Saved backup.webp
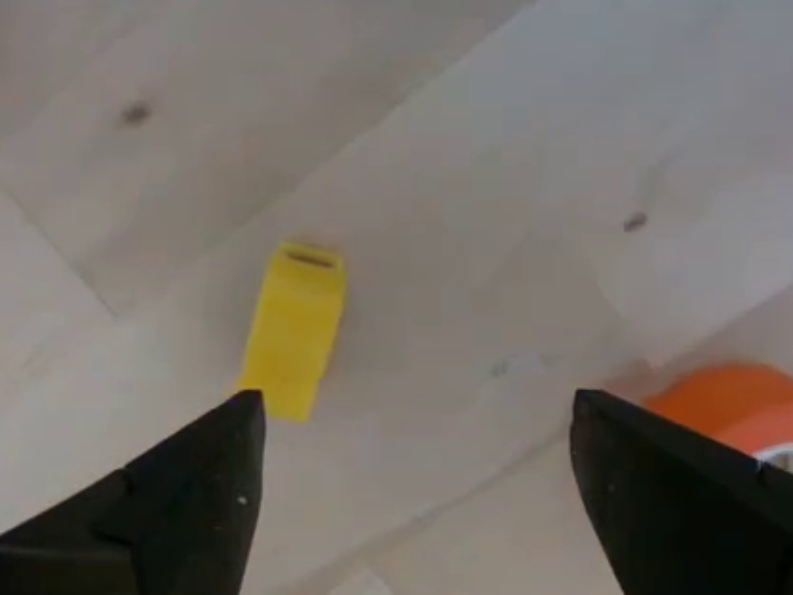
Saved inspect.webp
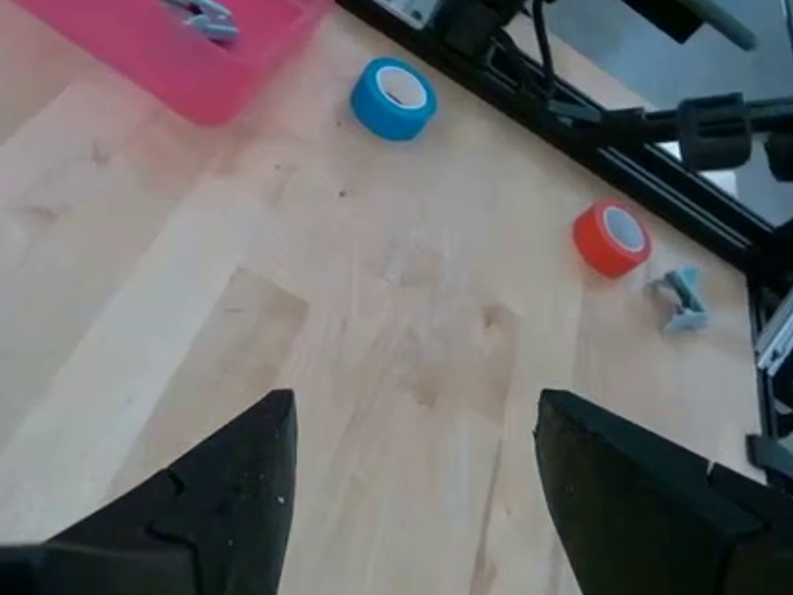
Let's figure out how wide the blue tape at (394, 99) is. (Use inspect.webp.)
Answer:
6.1 centimeters
